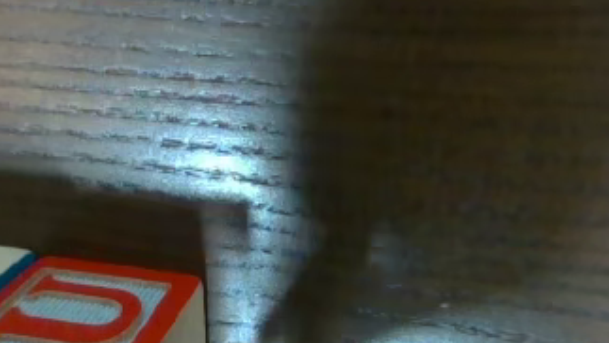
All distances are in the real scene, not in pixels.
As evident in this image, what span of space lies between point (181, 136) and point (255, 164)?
11 millimetres

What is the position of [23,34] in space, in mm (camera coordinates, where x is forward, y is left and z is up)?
(87, 41, 20)

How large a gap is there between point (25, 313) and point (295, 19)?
56 mm

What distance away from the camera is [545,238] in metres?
0.084

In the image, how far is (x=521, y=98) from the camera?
0.079 meters

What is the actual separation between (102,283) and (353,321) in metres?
0.039

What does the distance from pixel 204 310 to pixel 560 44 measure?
0.063 m

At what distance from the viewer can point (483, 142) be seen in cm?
8.1

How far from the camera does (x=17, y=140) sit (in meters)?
0.092

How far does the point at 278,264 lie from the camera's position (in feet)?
0.303

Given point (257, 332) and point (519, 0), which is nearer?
point (519, 0)

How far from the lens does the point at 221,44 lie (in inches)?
3.24

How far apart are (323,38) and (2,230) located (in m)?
0.063

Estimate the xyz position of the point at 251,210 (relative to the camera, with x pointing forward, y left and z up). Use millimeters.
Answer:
(90, 8, -6)

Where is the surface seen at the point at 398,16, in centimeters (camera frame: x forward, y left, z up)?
(7.8, -1.1, 1.9)

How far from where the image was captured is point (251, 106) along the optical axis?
0.278 ft

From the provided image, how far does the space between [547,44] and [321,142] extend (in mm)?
30

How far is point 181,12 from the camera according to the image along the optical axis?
0.082 meters

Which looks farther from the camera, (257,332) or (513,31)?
(257,332)

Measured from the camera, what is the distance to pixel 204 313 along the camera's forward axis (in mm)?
97
